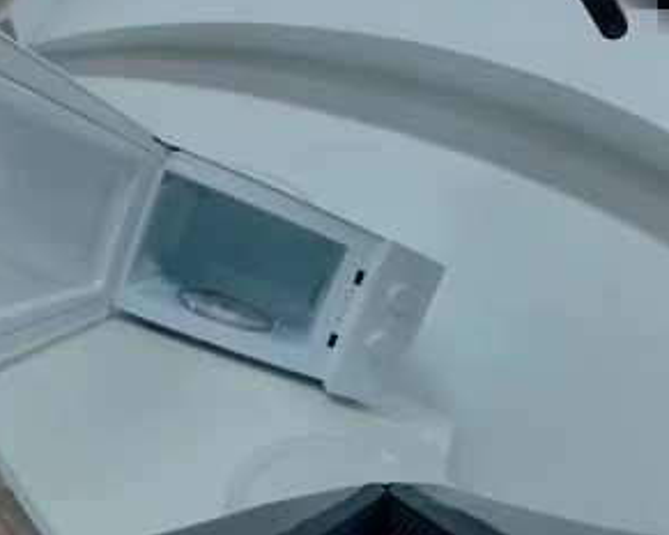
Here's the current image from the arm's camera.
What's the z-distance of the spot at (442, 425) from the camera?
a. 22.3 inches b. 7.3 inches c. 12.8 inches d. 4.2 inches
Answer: a
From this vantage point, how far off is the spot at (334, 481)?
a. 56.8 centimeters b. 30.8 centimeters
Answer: b
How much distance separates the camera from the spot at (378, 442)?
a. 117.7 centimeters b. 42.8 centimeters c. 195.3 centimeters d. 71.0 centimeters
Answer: b
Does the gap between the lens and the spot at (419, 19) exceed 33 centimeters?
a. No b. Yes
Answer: b
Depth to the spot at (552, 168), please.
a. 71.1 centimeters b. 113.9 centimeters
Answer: a
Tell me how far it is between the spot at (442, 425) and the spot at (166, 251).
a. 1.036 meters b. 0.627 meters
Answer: b
